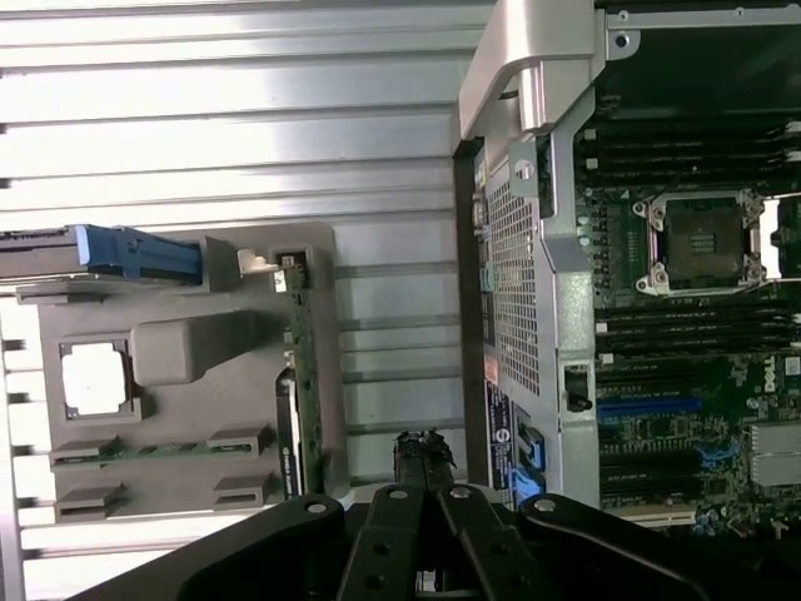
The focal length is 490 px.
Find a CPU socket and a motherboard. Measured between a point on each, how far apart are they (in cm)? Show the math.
CPU socket: pixel (702, 232), depth ≈ 35.6 cm
Motherboard: pixel (688, 212), depth ≈ 35.5 cm
Gap in the image plane ≈ 1.8 cm
Depth gap = 35.6 - 35.5 = 0.1 cm
Total distance = sqrt(gap in the image plane^2 + depth gap^2) = sqrt(1.8^2 + 0.1^2) = 1.8 cm
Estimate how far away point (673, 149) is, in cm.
35.3
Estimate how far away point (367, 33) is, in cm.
36.2
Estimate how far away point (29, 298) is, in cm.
31.8
